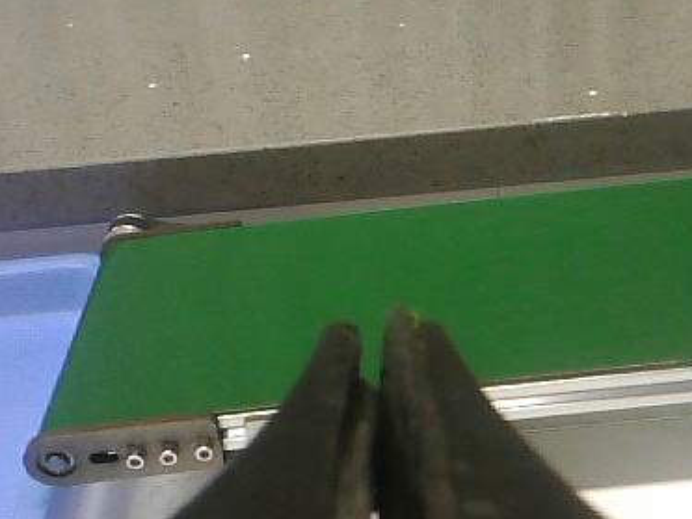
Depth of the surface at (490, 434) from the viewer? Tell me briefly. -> The distance between the lens and the surface at (490, 434) is 3.5 in.
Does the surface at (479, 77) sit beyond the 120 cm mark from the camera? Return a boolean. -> False
